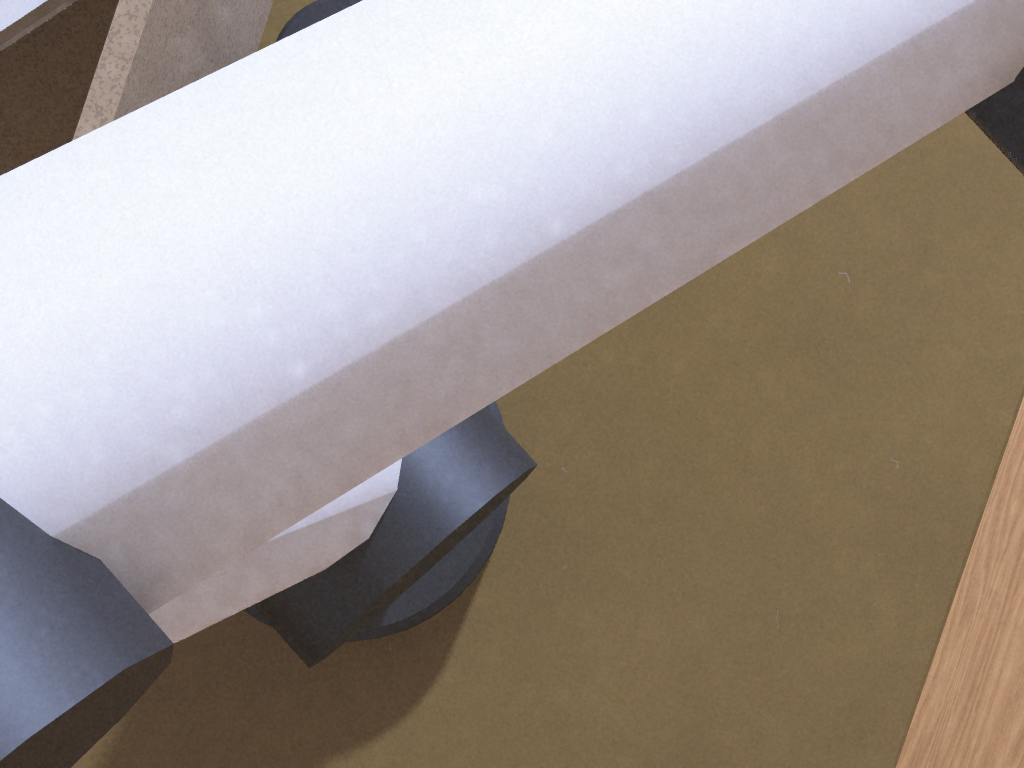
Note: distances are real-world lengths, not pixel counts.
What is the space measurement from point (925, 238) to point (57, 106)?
0.390m

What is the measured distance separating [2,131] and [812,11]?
0.608 metres

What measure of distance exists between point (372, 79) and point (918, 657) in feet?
2.020

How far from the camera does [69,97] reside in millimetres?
994

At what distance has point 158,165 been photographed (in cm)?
39.8

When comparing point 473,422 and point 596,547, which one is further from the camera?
point 596,547

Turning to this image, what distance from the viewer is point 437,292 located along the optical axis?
0.410m

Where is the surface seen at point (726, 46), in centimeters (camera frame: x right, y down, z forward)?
(4.3, -6.7, 44.5)

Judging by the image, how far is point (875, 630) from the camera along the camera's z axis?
97.3 centimetres

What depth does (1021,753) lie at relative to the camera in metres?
1.607

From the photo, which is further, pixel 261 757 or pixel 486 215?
pixel 261 757

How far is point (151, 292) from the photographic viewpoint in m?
0.383

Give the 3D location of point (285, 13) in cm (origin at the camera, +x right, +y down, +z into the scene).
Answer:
(-10.1, -16.6, 100.2)

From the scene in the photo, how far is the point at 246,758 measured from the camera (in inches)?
38.00

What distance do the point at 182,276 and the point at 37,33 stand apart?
0.645 meters

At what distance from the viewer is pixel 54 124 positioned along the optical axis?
0.992m

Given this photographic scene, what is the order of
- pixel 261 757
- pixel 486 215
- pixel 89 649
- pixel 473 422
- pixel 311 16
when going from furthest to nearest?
pixel 261 757
pixel 311 16
pixel 473 422
pixel 486 215
pixel 89 649

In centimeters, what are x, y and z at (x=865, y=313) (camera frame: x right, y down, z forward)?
(15.6, -3.1, 98.8)

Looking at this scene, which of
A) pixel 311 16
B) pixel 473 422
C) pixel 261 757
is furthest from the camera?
pixel 261 757

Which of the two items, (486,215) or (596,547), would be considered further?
(596,547)

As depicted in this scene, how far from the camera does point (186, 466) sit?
15.13 inches

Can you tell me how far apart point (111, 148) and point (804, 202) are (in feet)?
0.516

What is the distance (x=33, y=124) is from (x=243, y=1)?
0.124 m
